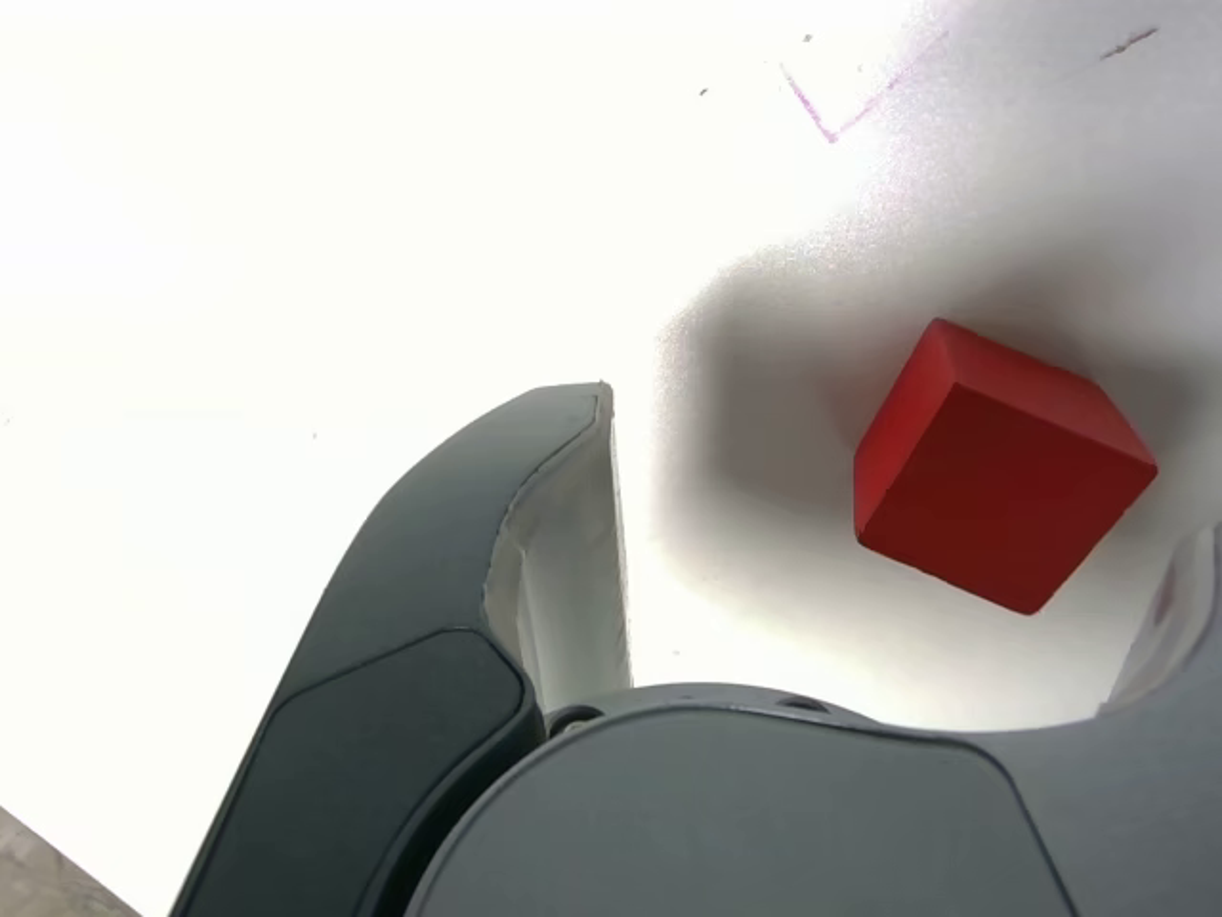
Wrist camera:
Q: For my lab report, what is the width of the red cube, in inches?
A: 2 inches
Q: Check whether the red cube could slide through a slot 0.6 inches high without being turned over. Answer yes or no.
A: no
